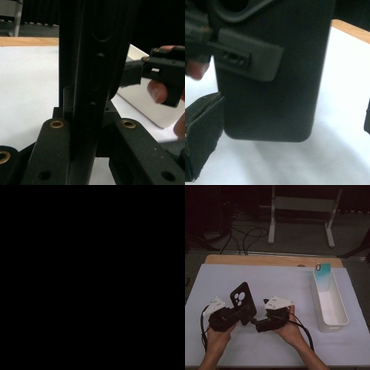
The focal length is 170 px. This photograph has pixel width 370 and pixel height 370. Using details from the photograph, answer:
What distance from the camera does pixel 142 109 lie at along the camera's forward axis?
39.8cm

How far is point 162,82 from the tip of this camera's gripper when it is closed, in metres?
0.093

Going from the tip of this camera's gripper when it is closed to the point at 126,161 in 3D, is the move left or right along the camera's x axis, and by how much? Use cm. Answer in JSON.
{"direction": "right", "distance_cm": 2.1}

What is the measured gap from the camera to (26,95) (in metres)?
0.295

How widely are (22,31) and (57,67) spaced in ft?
6.463

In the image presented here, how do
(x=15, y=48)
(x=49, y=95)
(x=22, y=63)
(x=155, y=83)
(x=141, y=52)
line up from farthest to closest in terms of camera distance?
(x=141, y=52), (x=15, y=48), (x=22, y=63), (x=49, y=95), (x=155, y=83)

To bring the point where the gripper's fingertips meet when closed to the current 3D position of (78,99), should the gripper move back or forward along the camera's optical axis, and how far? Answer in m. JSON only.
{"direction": "back", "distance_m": 0.048}

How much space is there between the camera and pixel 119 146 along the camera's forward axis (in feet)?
0.244

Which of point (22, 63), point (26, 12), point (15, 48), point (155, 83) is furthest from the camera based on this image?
point (26, 12)

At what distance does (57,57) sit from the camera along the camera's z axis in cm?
46.1

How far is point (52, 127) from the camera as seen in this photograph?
0.072 meters

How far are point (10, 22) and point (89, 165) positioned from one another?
8.149 ft

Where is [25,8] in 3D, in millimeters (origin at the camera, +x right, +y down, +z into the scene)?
(-873, -1103, 2088)

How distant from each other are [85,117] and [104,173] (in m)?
0.204

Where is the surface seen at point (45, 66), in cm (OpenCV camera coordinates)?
(-11.6, -6.3, 39.7)

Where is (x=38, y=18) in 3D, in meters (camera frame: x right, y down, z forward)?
(-0.771, -1.050, 2.290)

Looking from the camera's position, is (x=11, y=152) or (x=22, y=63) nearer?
(x=11, y=152)

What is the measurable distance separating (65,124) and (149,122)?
349 millimetres

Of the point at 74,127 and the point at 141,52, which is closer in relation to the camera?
the point at 74,127

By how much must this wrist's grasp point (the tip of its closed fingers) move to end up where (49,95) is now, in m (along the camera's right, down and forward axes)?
(-0.076, -0.001, 0.207)

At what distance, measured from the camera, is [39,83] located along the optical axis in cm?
33.8

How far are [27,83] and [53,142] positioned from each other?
0.286m

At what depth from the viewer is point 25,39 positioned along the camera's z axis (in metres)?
0.520

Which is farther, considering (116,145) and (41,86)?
(41,86)

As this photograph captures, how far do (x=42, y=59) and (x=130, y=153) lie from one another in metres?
0.397

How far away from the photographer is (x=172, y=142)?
0.086m

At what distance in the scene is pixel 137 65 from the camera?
16.7 cm
